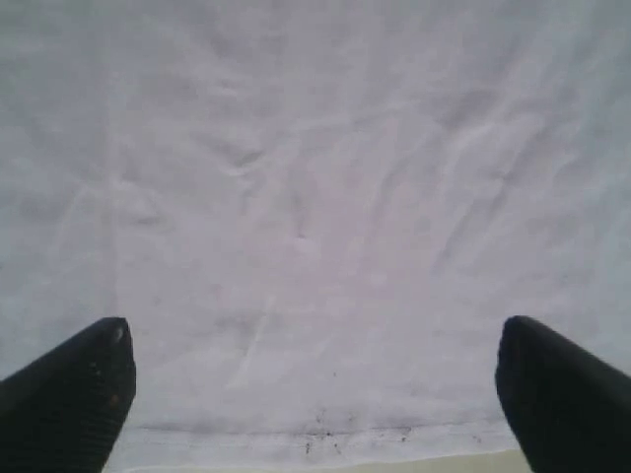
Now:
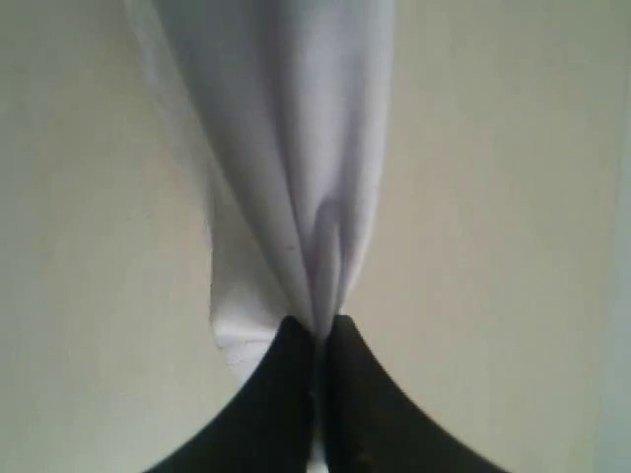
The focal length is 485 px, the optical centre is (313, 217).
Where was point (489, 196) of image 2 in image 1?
out of view
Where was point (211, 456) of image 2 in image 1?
on the gripper
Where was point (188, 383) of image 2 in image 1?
out of view
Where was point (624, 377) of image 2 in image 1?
out of view
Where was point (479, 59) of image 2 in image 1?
out of view
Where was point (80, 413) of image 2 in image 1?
out of view
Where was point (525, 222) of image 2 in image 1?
out of view
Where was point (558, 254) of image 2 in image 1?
out of view
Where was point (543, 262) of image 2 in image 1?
out of view
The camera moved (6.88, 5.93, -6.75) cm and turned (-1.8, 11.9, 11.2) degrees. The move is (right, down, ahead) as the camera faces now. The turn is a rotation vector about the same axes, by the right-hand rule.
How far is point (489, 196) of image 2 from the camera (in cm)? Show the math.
Same point in image 1: out of view, so can't triangulate
Depth by eye ~ 41.8 cm
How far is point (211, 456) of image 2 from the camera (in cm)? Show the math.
Same point in image 1: it moves with the camera, so can't triangulate
Depth by eye ~ 6.3 cm
